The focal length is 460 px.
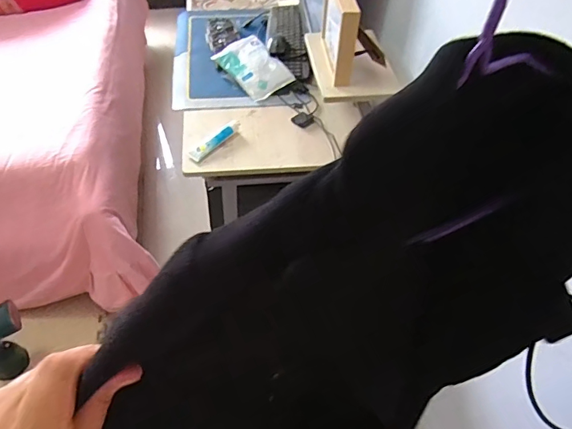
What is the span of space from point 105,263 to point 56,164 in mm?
343

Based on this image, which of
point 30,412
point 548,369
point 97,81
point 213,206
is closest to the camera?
point 30,412

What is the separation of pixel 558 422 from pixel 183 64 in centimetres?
129.1

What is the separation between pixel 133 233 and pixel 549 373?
131.2 cm

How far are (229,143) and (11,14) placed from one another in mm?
1463

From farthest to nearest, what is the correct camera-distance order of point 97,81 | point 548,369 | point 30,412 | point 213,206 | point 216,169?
point 97,81 > point 213,206 > point 216,169 > point 548,369 > point 30,412

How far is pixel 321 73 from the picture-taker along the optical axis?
1106mm

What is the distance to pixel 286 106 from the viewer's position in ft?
4.370

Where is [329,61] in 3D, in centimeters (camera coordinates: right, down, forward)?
(10.3, -36.9, 111.3)

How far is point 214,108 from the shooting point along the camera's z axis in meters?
1.333

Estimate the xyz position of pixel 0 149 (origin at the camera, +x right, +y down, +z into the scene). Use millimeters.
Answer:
(-880, -199, 1358)

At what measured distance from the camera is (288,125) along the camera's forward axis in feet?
4.178

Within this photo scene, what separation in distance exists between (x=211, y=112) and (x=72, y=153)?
453mm

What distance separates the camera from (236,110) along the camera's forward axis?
128.6 cm

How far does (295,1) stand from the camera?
1.722 metres

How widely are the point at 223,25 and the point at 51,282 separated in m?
1.058

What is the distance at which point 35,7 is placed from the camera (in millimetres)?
1963

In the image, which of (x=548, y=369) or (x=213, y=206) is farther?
(x=213, y=206)

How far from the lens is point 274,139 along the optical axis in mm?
1235

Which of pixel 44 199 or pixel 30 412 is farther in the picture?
pixel 44 199

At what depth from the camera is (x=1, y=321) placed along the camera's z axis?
1.305m

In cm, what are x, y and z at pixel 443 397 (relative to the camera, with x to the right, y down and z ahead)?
(35.9, 41.9, 106.8)
